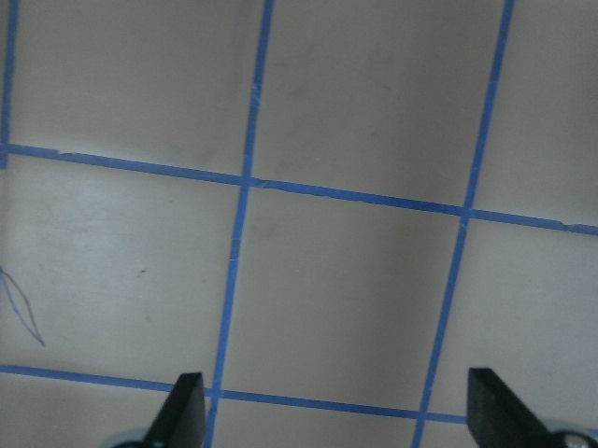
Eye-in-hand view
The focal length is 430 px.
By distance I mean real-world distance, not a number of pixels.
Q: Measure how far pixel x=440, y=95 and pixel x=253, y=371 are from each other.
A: 35.8 cm.
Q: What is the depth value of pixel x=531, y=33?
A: 44.0 cm.
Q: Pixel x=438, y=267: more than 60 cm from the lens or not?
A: Nope.
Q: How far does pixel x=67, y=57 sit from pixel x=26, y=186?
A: 13.7 cm.
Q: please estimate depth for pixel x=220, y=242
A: 46.2 cm.
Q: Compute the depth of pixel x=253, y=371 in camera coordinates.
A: 48.7 cm.
